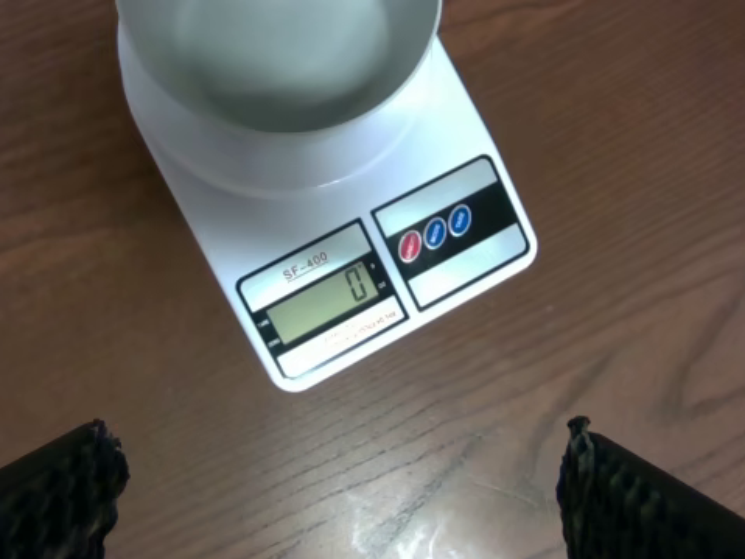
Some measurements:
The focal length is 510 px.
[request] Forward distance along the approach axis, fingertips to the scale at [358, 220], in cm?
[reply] Around 16.2 centimeters forward.
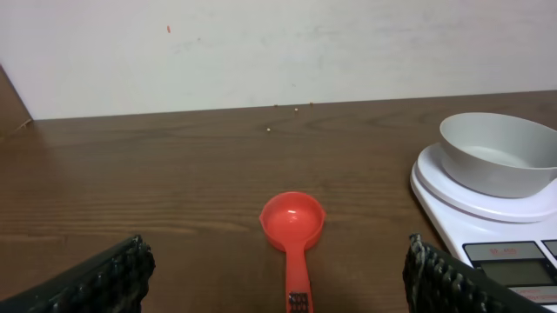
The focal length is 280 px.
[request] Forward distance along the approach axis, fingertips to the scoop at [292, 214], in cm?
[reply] Around 17.9 centimeters forward.
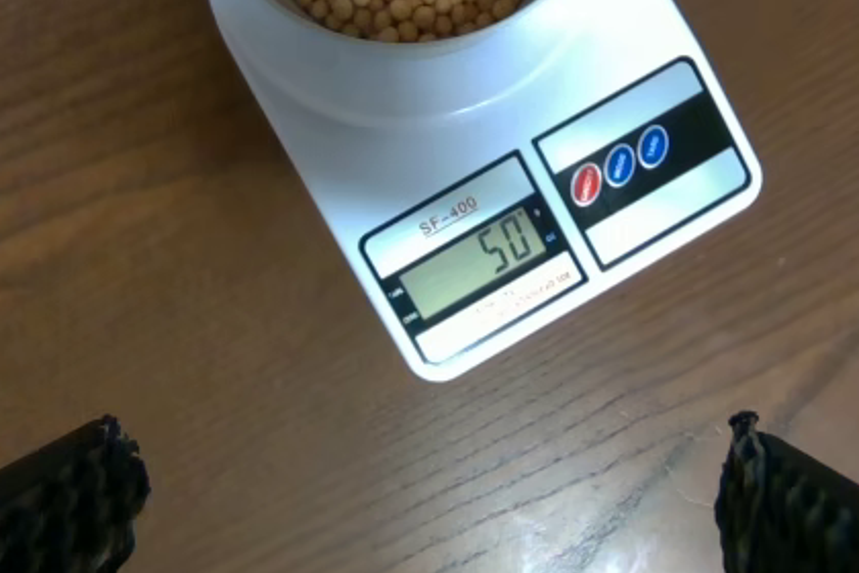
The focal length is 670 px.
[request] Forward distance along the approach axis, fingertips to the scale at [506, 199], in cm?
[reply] Around 15.3 centimeters forward.
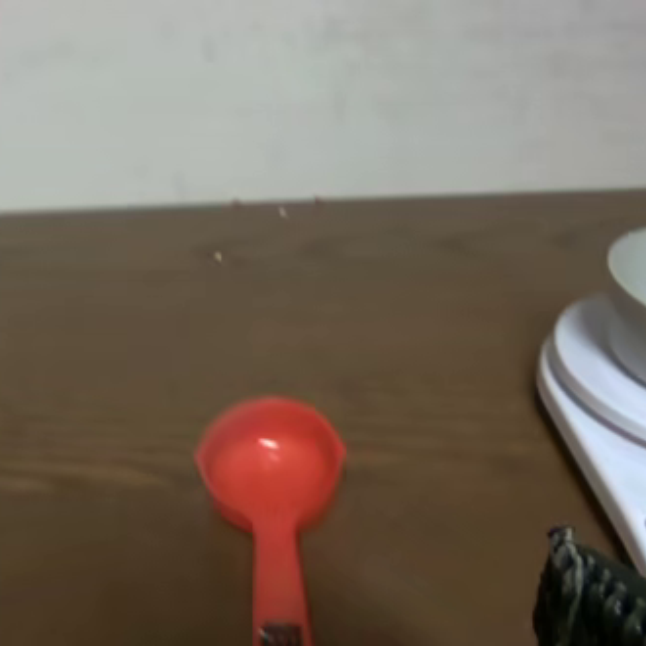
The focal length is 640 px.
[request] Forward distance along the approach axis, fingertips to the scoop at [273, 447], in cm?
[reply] Around 18.4 centimeters forward.
